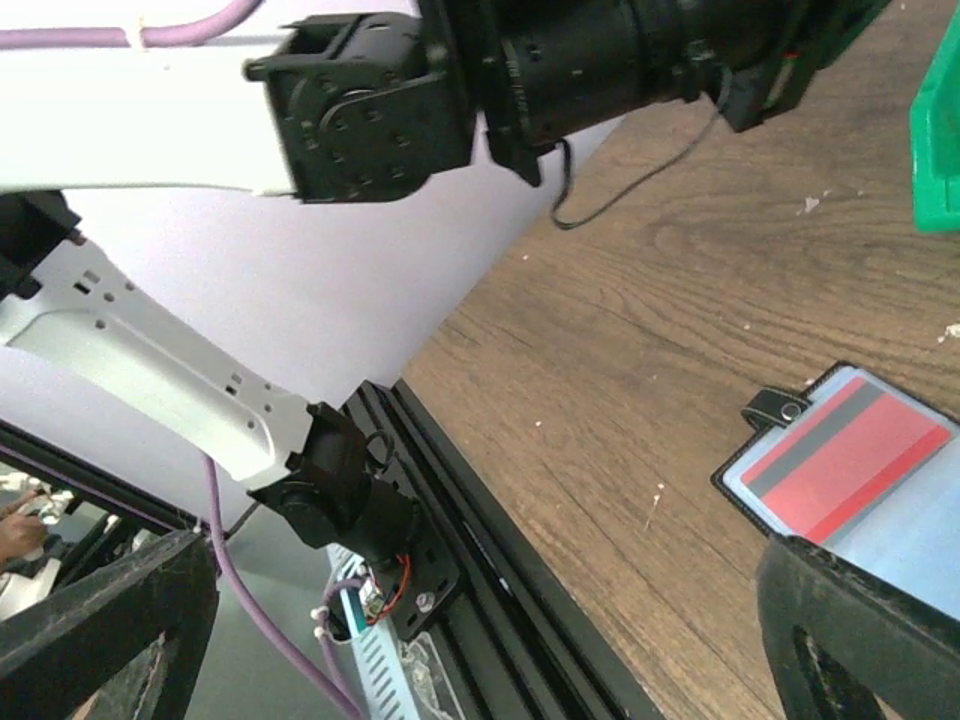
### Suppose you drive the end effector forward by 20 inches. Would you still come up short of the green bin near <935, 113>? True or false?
False.

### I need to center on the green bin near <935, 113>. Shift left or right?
Right.

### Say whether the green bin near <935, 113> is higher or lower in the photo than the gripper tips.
Higher.

